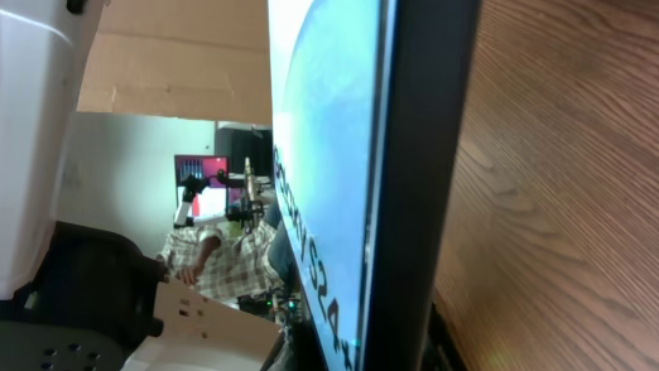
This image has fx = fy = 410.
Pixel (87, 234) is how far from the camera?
Approx. 0.285 meters
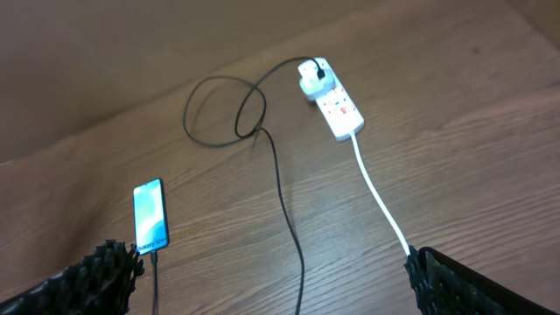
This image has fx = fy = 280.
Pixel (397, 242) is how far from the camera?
Approx. 0.472 meters
